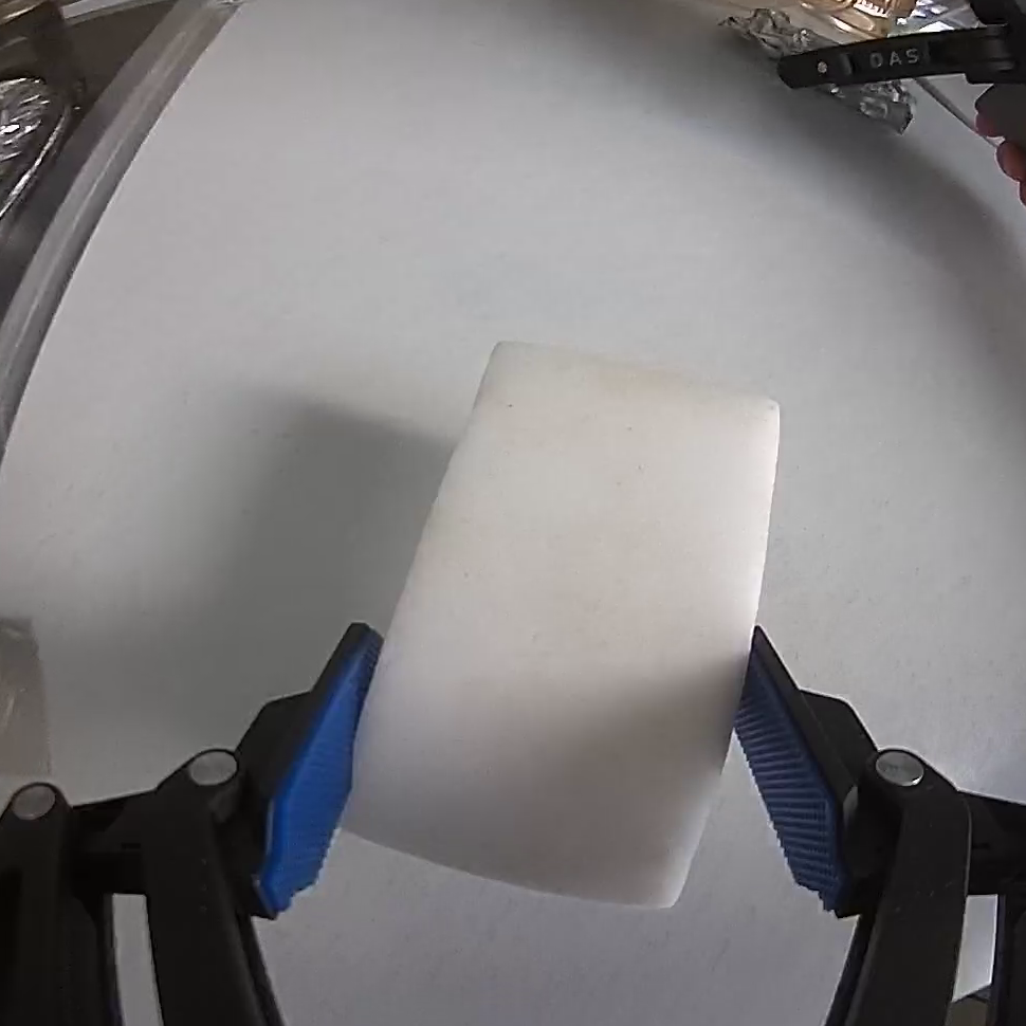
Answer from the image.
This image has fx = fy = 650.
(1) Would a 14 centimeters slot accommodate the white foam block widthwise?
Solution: Yes.
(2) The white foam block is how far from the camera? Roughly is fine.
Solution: About 10 centimeters.
